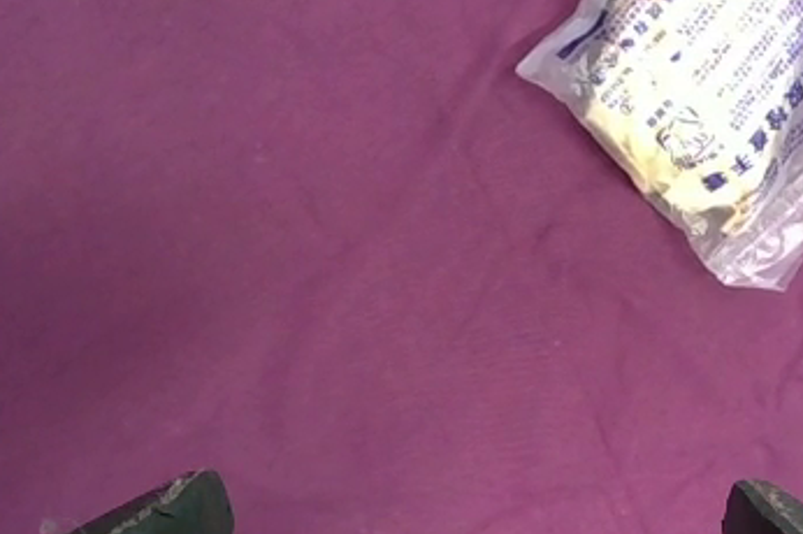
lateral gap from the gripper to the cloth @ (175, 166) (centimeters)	left by 8
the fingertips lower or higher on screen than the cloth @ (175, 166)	lower
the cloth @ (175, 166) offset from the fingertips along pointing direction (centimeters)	11
